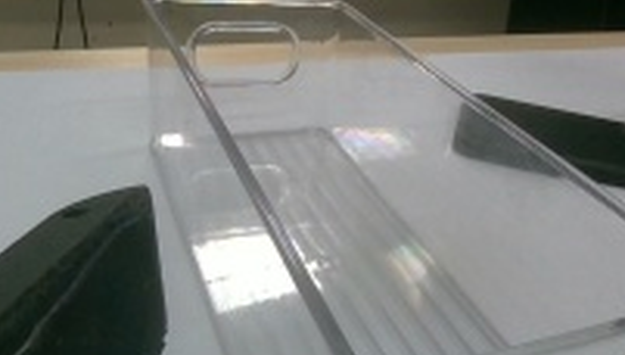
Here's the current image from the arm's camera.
Q1. Tell me the distance from the viewpoint to the case at (611, 147). Round it.
A1. Approximately 37 cm

Q2. So how far away from us is the surface at (337, 26) in this picture? Round it.
A2. Approximately 34 cm

Q3. How far is the surface at (287, 241) from where the picture was taken? Round it.
A3. Approximately 15 cm

Q4. Distance of the surface at (13, 172) from the lens? Round it.
A4. Approximately 32 cm

